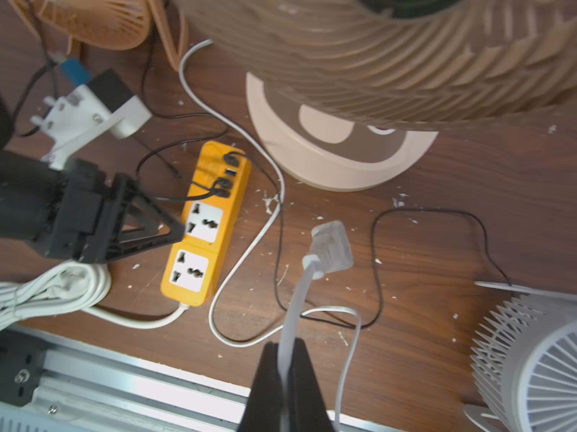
what depth is the spot at x=67, y=207 at 15.4 centimetres
From the camera, how far is the spot at x=354, y=301? 27.3 centimetres
camera to the spot at x=220, y=261 distance pls 26.0 centimetres
How far does the spot at x=177, y=355 lie from the point of view of this shot? 27.0 centimetres
What's the camera depth reading for the spot at x=422, y=217? 27.8 centimetres
